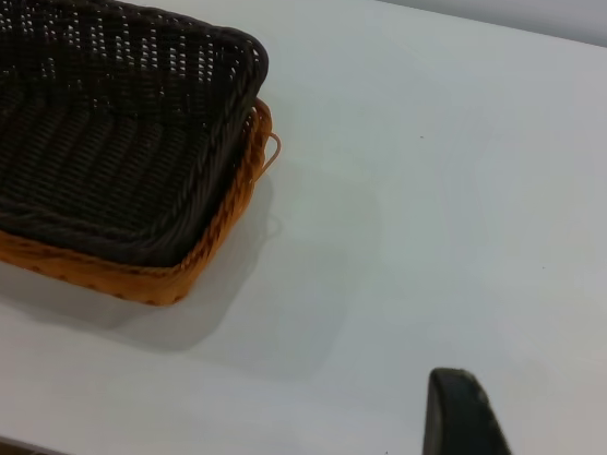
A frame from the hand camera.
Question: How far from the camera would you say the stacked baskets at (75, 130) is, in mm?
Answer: 615 millimeters

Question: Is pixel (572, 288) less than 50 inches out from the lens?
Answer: Yes

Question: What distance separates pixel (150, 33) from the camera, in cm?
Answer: 55.2 centimeters

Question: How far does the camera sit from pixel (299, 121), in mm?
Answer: 654 millimeters

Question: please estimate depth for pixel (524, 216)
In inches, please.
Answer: 23.7 inches

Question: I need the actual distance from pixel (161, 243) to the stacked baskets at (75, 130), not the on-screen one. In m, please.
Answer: 0.237 meters

